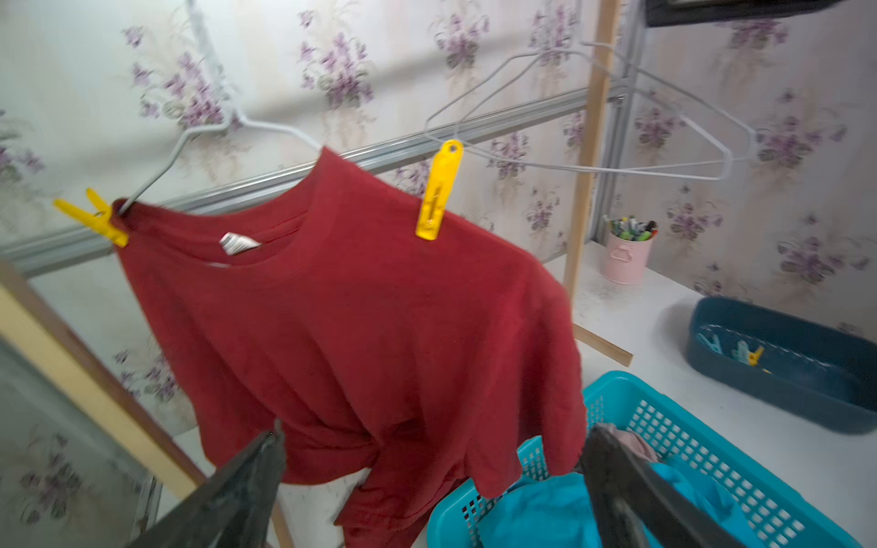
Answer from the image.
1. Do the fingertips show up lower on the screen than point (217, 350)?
Yes.
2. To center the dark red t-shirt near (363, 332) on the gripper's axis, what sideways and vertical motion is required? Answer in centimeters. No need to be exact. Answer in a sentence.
In the end effector's frame, pointing the fingers straight at the dark red t-shirt near (363, 332) calls for a shift of 6 centimeters left and 8 centimeters down.
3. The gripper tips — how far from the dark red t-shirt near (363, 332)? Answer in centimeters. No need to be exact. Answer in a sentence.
The gap from the gripper tips to the dark red t-shirt near (363, 332) is around 18 centimeters.
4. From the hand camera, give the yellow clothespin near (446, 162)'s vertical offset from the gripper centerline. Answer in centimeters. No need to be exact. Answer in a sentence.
To bring the jaws onto the yellow clothespin near (446, 162) vertically in the wrist view, the gripper should travel 6 centimeters up.
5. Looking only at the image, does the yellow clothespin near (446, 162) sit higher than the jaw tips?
Yes.
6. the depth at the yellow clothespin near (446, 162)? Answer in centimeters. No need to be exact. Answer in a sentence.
Seen from the camera, the yellow clothespin near (446, 162) lies at a depth of 17 centimeters.
